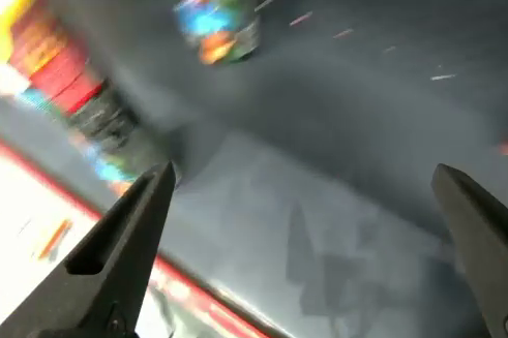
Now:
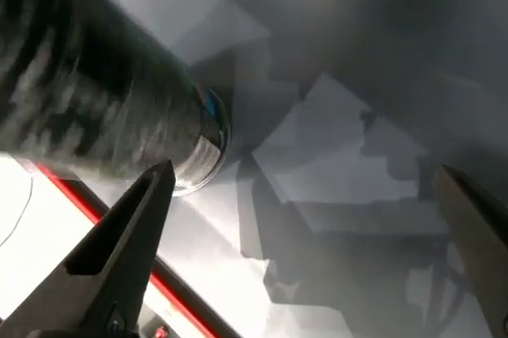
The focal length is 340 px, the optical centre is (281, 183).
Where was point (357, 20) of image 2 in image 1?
[248, 105]
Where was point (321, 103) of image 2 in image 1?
[232, 148]
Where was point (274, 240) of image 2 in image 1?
[212, 224]
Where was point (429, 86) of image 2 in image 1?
[290, 132]
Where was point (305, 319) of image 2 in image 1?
[235, 265]
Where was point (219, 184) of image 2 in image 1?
[177, 199]
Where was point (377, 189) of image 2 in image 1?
[268, 187]
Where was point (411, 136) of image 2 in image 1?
[283, 158]
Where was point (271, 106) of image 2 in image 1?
[204, 154]
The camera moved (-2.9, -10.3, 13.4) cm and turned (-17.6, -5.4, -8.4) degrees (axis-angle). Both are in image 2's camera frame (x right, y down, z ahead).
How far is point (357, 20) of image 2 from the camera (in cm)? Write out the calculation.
Same point in image 1: (248, 105)
Lens distortion: small
Corrected for the turn = (248, 105) rotated by (17.6, 5.4, 8.4) degrees = (300, -19)
Shift in x = 300 − 357 = -57 px
Pixels from centre = 300 − 281 = 19 px
Depth = (focal length × move right − pixels from centre × move ahead) / shift = (340 × (-2.9) − 19 × 13.4) / (-57) = (-986 − 254.6) / (-57) = -1240.6 / (-57) = 21.8 cm
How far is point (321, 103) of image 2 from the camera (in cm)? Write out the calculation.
Same point in image 1: (232, 148)
Lens distortion: small
Corrected for the turn = (232, 148) rotated by (17.6, 5.4, 8.4) degrees = (276, 31)
Shift in y = 31 − 103 = -72 px
Pixels from centre = 31 − 183 = -152 px
Depth = (focal length × move down − pixels from centre × move ahead) / shift = (340 × (-10.3) − (-152) × 13.4) / (-72) = (-3502 − (-2036.8)) / (-72) = -1465.2 / (-72) = 20.4 cm
